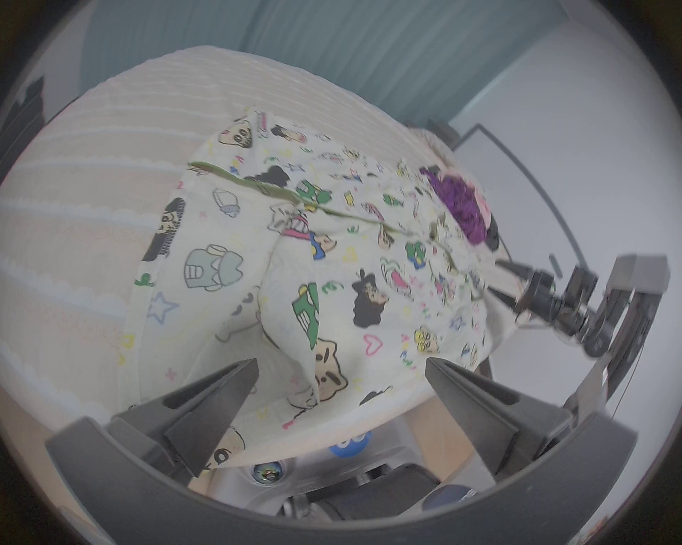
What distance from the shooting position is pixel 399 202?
1.114 ft

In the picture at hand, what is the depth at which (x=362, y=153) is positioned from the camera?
38.0 cm

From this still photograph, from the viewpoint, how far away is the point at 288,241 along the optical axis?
173 millimetres

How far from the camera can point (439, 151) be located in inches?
39.93

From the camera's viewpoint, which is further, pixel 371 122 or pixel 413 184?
pixel 371 122

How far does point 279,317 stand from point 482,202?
881mm

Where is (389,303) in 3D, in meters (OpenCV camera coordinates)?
(0.056, 0.035, 0.205)

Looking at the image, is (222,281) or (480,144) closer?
(222,281)

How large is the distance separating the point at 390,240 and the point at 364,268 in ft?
0.271

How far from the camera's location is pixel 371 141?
1.578 feet

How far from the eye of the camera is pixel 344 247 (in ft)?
0.686

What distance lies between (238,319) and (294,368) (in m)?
0.055

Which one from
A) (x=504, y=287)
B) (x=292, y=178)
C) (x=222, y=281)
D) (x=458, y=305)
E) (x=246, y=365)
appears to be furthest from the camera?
(x=504, y=287)

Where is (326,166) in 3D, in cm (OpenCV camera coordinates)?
(-2.2, -16.9, 27.0)

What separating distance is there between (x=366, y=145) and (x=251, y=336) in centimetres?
52.5

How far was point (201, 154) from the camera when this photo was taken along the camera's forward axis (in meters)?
0.158

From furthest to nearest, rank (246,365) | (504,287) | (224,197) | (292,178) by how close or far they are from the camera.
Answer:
(504,287) > (292,178) > (224,197) > (246,365)

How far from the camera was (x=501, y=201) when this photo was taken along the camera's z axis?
104.3 centimetres

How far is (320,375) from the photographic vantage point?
13.3 cm

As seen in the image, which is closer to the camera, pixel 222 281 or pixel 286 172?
pixel 222 281

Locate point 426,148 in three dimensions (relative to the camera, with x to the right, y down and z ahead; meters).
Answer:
(0.547, -0.786, 0.971)

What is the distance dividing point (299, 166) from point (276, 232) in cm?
12.7

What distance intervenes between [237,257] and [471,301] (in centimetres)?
40.2
